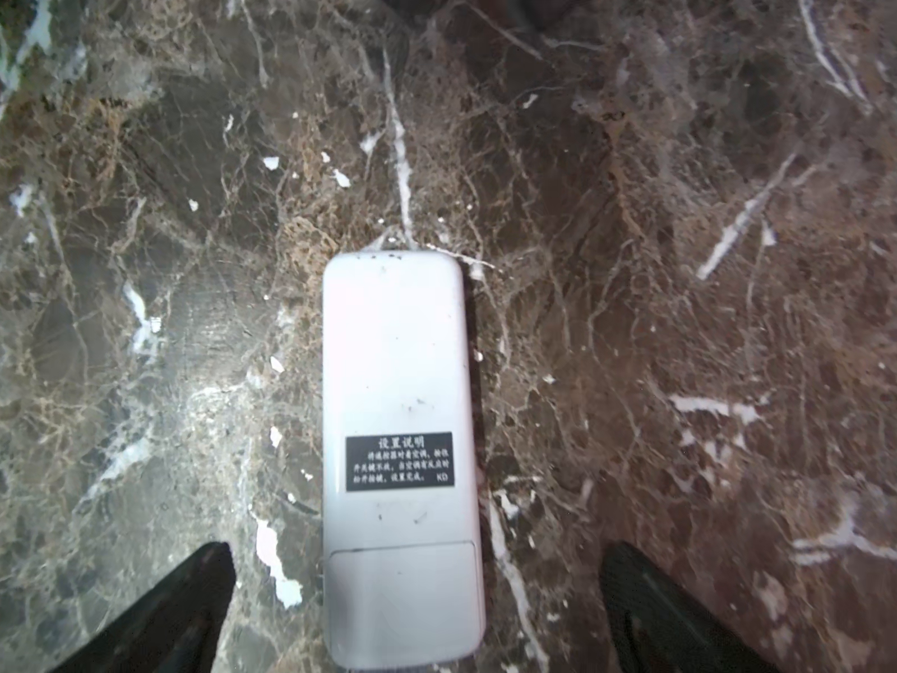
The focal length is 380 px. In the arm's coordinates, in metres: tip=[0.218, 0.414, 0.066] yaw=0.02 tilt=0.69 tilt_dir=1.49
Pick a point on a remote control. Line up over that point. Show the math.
Remote control: pixel (398, 436)
Spot straight below the gripper: (400, 531)
Gap right in the picture ≈ 0.000 m
Gap up in the picture ≈ 0.029 m
Picture right, in the arm's axes = (cos(yaw), sin(yaw)) = (cos(0.02), sin(0.02)) = (1.000, 0.020)
Picture up, in the arm's axes = (-sin(yaw), cos(yaw)) = (-0.020, 1.000)
Move = gap right * picture right + gap up * picture up = 0.000 * (1.000, 0.020) + 0.029 * (-0.020, 1.000) = (-0.001, 0.029) m
New position = tip + move = (0.218, 0.414) + (-0.001, 0.029) = (0.217, 0.443) m
Distance to move = sqrt((-0.001)^2 + 0.029^2) = 0.029 m
Lined up already (within 0.02 m)? 0.029 >= 0.02, so no
